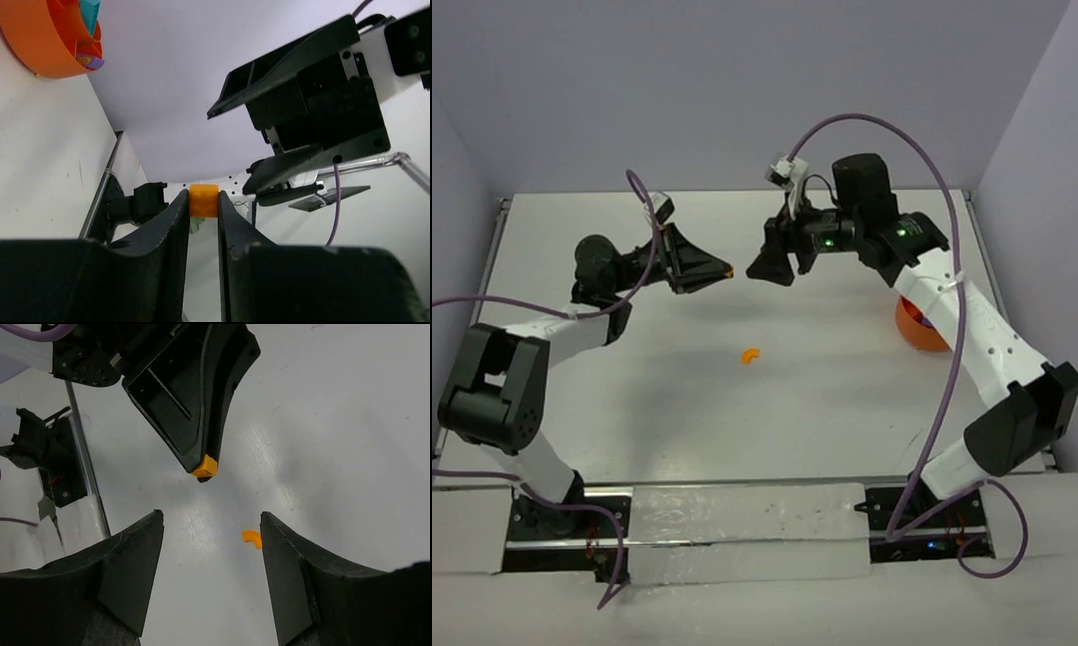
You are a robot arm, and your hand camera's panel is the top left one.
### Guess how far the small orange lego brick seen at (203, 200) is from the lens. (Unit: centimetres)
around 13.7cm

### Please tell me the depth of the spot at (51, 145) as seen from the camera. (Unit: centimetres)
around 45.8cm

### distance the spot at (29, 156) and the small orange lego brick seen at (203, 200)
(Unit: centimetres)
around 38.3cm

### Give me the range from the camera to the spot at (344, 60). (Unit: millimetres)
around 203mm

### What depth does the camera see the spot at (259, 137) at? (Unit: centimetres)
around 87.2cm

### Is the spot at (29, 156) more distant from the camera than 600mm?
no

